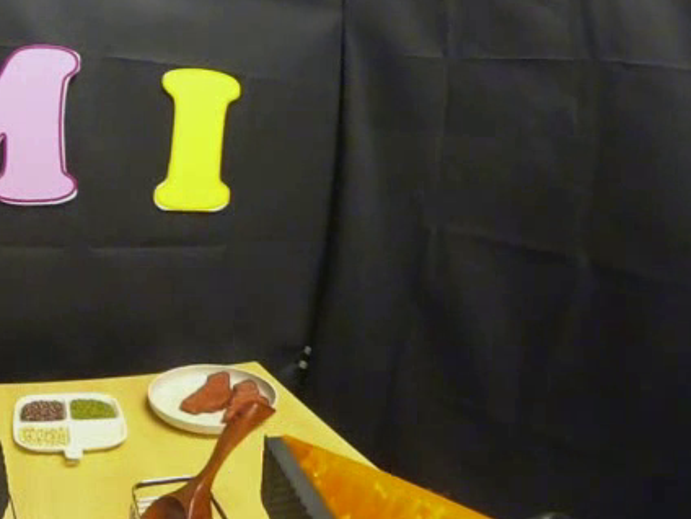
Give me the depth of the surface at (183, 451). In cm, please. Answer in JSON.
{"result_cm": 64.6}
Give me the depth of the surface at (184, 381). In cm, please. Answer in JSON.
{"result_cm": 82.2}
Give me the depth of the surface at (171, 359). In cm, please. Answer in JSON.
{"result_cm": 103.1}
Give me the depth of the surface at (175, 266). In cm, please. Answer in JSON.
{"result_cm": 98.9}
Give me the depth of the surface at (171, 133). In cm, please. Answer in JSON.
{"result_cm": 92.6}
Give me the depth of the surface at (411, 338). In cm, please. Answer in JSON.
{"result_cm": 110.5}
